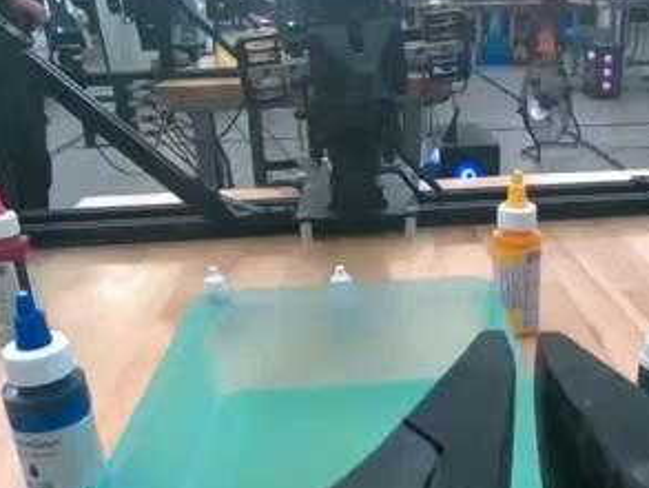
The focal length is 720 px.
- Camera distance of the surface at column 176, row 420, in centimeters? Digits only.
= 38.9
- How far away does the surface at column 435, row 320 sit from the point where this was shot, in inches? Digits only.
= 18.2
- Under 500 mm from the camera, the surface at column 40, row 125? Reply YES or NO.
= NO
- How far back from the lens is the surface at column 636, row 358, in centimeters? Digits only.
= 46.5
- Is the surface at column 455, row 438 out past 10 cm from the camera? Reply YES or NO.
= NO
